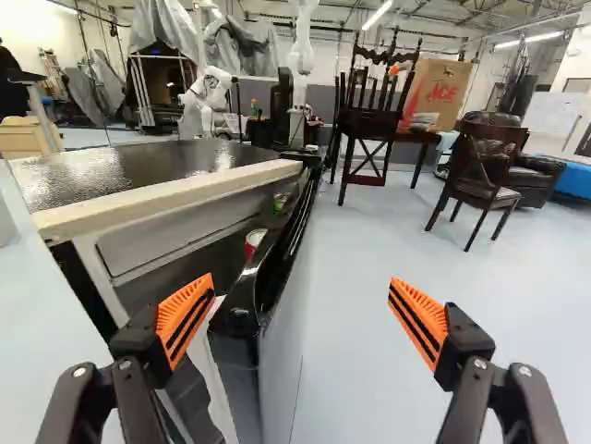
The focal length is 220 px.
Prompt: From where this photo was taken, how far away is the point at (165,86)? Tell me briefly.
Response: Measured from the camera, the point at (165,86) is 4576 mm away.

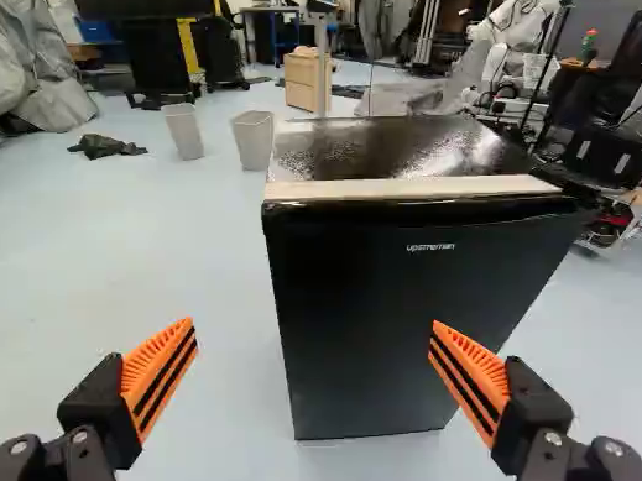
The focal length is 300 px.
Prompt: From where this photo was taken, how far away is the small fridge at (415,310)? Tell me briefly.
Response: Measured from the camera, the small fridge at (415,310) is 517 mm away.

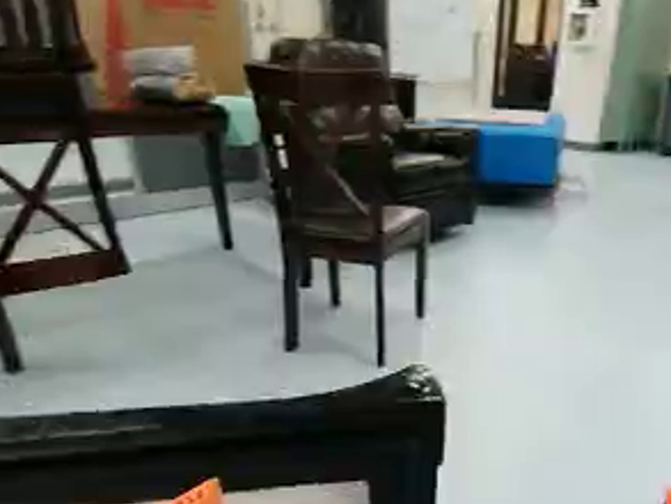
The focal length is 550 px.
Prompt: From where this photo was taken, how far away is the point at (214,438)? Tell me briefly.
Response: Measured from the camera, the point at (214,438) is 210 mm away.

